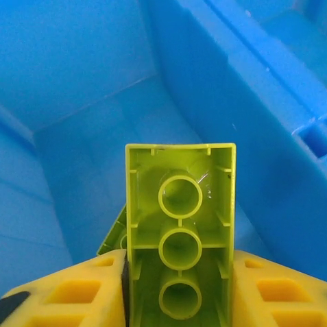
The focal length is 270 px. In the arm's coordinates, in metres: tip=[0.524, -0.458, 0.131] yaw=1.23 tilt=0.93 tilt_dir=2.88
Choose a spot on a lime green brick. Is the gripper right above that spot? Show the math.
Lime green brick: pixel (180, 205)
Going straight down, the gripper lands at: (178, 266)
Gap right in the image ≈ 0.002 m
Gap up in the image ≈ 0.016 m
Image right, in the arm's axes = (cos(yaw), sin(yaw)) = (cos(1.23), sin(1.23)) = (0.334, 0.942)
Image up, in the arm's axes = (-sin(yaw), cos(yaw)) = (-0.942, 0.334)
Move = gap right × image right + gap up × image up = 0.002 × (0.334, 0.942) + 0.016 × (-0.942, 0.334) = (-0.014, 0.007) m
Goal = tip + move = (0.524, -0.458) + (-0.014, 0.007) = (0.510, -0.451) m
Distance to move = √((-0.014)² + 0.007²) = 0.016 m
Lined up (within 0.02 m)? 0.016 < 0.02, so yes
